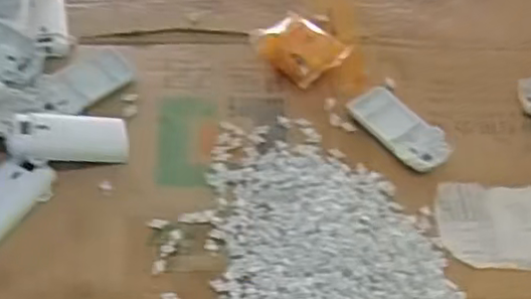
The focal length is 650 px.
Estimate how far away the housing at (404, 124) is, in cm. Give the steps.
Opposite edges: (361, 94), (443, 163)
Real size ≈ 9.8 cm
Size in pixels = √((443 − 361)² + (163 − 94)²) = 107 px
Depth = focal length × real size / size in pixels = 650 × 9.8 / 107 = 59.5 cm
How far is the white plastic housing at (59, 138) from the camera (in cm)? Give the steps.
Opposite edges: (5, 136), (129, 139)
Real size ≈ 10.4 cm
Size in pixels = √((129 − 5)² + (139 − 136)²) = 124 px
Depth = focal length × real size / size in pixels = 650 × 10.4 / 124 = 54.5 cm
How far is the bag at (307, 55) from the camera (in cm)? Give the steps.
Opposite edges: (255, 30), (320, 77)
Real size ≈ 7.7 cm
Size in pixels = √((320 − 255)² + (77 − 30)²) = 80 px
Depth = focal length × real size / size in pixels = 650 × 7.7 / 80 = 62.6 cm
